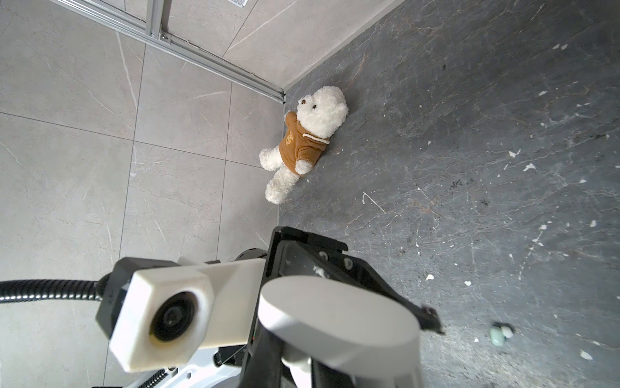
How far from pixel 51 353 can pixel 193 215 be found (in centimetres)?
40.0

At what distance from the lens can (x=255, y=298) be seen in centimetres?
14.2

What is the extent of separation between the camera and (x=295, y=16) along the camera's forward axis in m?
0.55

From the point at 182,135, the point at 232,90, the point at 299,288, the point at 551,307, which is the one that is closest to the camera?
the point at 299,288

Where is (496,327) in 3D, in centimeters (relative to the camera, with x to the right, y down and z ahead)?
(27.1, 16.7, 29.4)

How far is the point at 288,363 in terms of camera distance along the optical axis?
0.09 m

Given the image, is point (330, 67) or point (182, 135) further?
point (182, 135)

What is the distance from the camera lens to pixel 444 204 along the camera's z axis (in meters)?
0.36

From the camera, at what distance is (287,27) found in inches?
22.82

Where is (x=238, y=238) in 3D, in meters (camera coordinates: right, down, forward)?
(-0.202, 0.141, 0.753)

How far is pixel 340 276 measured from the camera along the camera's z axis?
10.6 centimetres

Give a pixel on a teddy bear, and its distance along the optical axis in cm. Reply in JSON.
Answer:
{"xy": [308, 134], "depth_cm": 53.6}

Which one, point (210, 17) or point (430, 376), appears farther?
point (210, 17)

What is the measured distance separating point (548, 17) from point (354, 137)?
1.044 ft

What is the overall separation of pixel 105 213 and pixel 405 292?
0.70 metres

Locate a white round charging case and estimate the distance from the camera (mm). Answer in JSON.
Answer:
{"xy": [335, 315], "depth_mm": 67}

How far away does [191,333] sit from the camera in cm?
9.7

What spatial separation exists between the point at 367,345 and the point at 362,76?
22.49 inches

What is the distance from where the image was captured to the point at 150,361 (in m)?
0.09
